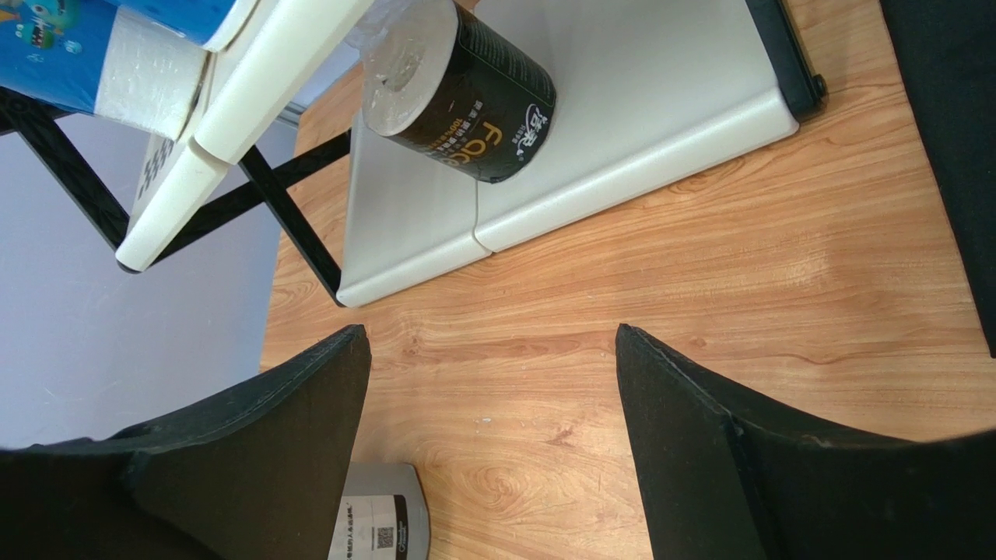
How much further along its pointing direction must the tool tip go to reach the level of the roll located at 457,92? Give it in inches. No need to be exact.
Around 8 in.
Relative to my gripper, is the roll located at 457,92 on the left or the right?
Left.
